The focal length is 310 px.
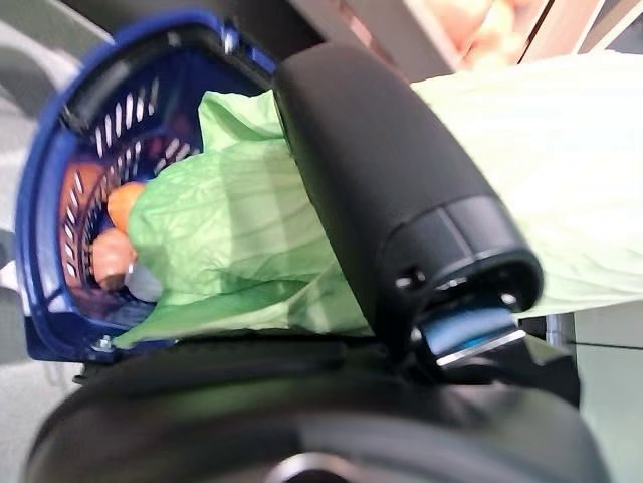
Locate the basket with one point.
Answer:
(45,192)

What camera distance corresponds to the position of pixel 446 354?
56 millimetres
